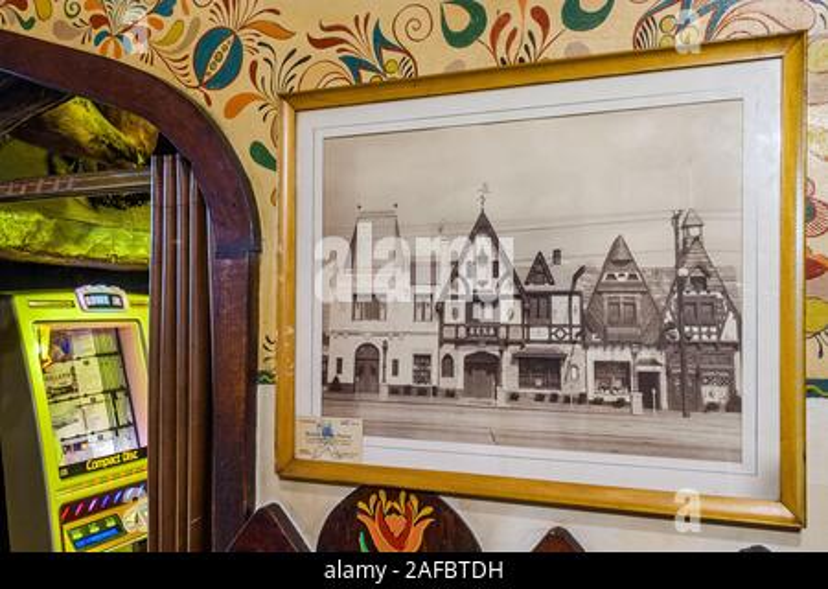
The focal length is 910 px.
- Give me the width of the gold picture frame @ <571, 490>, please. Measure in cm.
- Best guess: 66.9 cm.
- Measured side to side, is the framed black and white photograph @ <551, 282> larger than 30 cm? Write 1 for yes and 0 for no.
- 1
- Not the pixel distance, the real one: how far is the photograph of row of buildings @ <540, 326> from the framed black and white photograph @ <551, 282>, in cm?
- About 6.1 cm.
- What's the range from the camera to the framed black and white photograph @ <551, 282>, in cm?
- Its depth is about 121.3 cm.
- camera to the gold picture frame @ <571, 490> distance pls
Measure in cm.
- It's roughly 119.2 cm from the lens.
